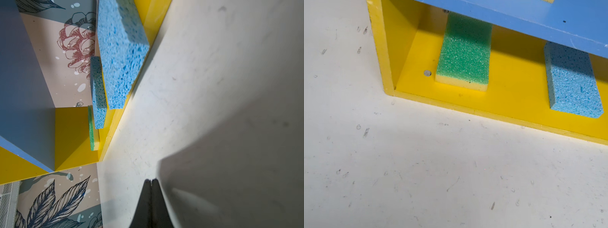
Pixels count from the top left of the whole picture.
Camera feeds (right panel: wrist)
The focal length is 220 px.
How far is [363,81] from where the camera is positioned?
0.298 meters

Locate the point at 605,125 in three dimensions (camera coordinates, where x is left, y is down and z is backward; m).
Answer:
(-0.220, 0.015, -0.301)

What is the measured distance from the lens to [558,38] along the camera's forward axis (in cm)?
17.8

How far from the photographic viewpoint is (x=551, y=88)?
1.000 feet

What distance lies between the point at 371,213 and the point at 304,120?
0.121 meters

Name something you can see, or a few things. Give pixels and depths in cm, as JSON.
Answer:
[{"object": "green sponge", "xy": [463, 53], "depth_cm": 30.0}]

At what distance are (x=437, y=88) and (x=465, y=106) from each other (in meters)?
0.042

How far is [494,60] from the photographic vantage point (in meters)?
0.332

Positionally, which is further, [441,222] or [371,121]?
[371,121]

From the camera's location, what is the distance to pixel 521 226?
0.759 ft

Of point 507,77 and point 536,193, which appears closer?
point 536,193

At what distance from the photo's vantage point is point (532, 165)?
0.268 meters

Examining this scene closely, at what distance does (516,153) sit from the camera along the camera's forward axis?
0.274 m

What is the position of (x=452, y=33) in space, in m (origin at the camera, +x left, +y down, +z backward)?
(0.002, -0.104, -0.315)

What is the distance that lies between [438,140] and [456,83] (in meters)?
0.072

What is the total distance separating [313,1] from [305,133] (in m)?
0.202

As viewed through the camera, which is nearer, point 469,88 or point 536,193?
point 536,193

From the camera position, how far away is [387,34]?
0.219 m
